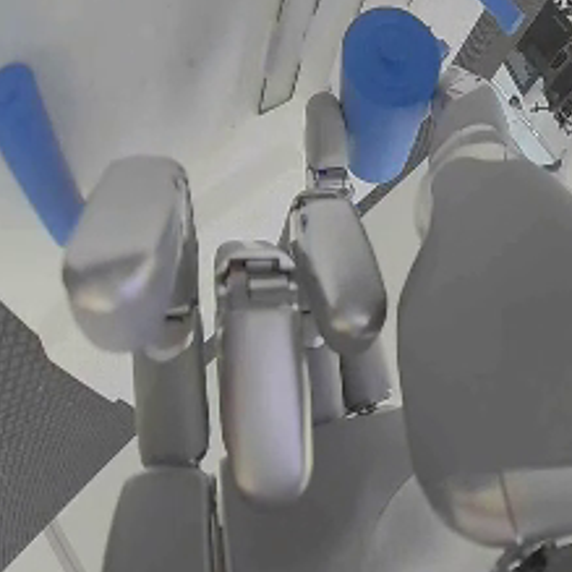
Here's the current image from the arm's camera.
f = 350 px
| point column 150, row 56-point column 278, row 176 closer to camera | Point column 150, row 56 |
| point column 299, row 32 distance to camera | 4.5 inches |
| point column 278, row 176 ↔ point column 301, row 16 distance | 4.3 inches |
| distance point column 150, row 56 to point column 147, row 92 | 0.5 inches |
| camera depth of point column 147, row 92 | 4.1 inches |
